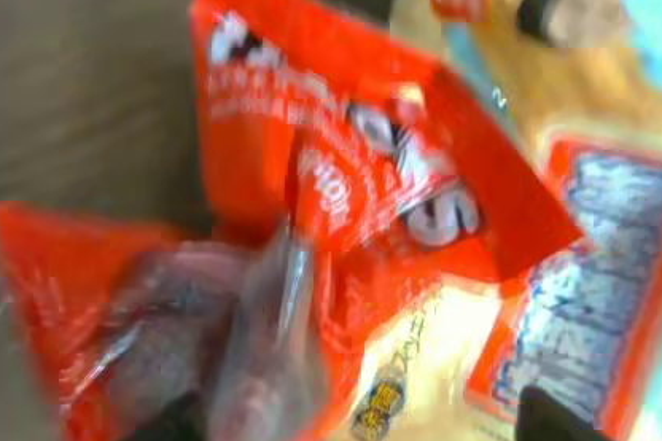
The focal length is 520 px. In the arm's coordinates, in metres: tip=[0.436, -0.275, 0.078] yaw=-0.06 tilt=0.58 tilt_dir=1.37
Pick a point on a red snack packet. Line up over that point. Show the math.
Red snack packet: at (331, 218)
Going straight down, the gripper lands at: (339, 361)
Error right in the image: about -0.005 m
Error up in the image: about 0.041 m
Image right, in the arm's axes = (cos(yaw), sin(yaw)) = (cos(-0.06), sin(-0.06)) = (0.998, -0.060)
Image up, in the arm's axes = (-sin(yaw), cos(yaw)) = (0.060, 0.998)
Move = error right * image right + error up * image up = -0.005 * (0.998, -0.060) + 0.041 * (0.060, 0.998) = (-0.003, 0.041) m
Goal = tip + move = (0.436, -0.275) + (-0.003, 0.041) = (0.433, -0.234) m
Distance to move = sqrt((-0.003)^2 + 0.041^2) = 0.041 m
Lined up to begin with (within 0.02 m)? 0.041 >= 0.02, so no
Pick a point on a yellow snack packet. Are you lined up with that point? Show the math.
Yellow snack packet: at (651, 233)
Going straight down, the gripper lands at: (339, 361)
Error right in the image: about 0.081 m
Error up in the image: about 0.039 m
Image right, in the arm's axes = (cos(yaw), sin(yaw)) = (cos(-0.06), sin(-0.06)) = (0.998, -0.060)
Image up, in the arm's axes = (-sin(yaw), cos(yaw)) = (0.060, 0.998)
Move = error right * image right + error up * image up = 0.081 * (0.998, -0.060) + 0.039 * (0.060, 0.998) = (0.083, 0.034) m
Goal = tip + move = (0.436, -0.275) + (0.083, 0.034) = (0.519, -0.241) m
Distance to move = sqrt(0.083^2 + 0.034^2) = 0.090 m
Lined up (within 0.02 m)? 0.090 >= 0.02, so no
